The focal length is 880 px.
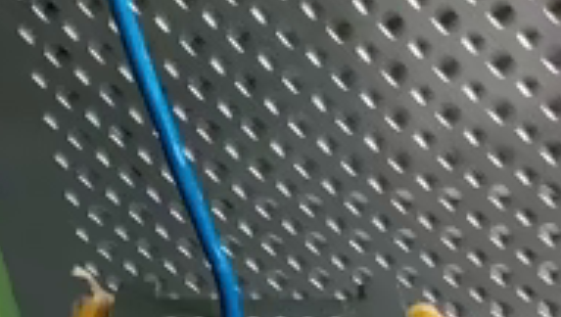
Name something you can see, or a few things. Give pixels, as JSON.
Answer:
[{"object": "cable", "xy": [165, 118]}]

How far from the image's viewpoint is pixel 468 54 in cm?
34.9

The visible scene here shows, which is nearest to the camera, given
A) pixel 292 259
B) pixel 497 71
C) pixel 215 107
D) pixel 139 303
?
pixel 139 303

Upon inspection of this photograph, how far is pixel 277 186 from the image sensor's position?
1.273 feet

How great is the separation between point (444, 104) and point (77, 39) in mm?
154

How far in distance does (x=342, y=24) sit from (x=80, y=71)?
114 mm

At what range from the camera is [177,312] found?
0.382 feet

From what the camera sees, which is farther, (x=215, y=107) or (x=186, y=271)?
(x=186, y=271)

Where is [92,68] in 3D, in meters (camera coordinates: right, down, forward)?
(-0.080, -0.038, 0.374)

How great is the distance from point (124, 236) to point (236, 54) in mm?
110

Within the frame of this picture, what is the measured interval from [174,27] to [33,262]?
14.7cm

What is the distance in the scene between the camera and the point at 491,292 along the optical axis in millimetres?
398

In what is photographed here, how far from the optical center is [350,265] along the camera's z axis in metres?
0.402

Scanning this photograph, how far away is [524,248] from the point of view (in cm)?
38.5

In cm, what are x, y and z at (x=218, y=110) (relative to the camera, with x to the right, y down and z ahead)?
(-2.6, -2.1, 37.5)

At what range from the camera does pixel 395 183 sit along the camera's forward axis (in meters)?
0.379

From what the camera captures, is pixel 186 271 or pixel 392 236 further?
pixel 186 271

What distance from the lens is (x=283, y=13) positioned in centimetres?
35.1
